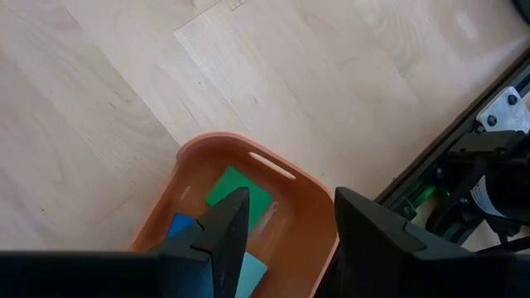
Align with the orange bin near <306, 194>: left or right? right
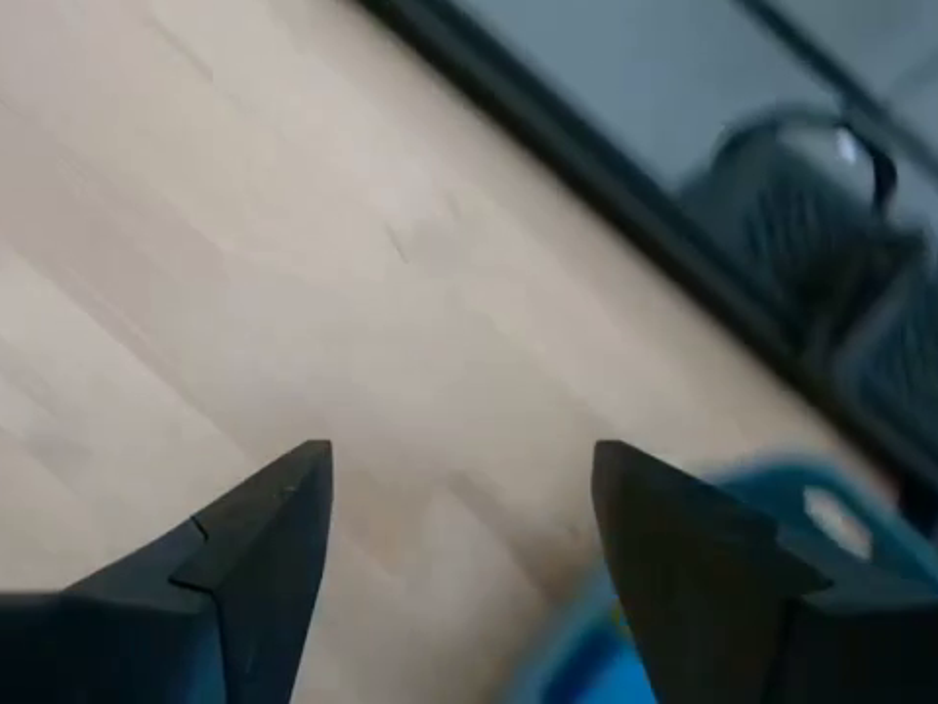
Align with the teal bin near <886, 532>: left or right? right
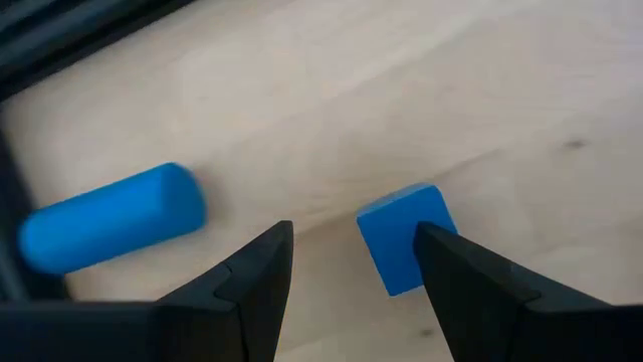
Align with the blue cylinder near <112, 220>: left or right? left
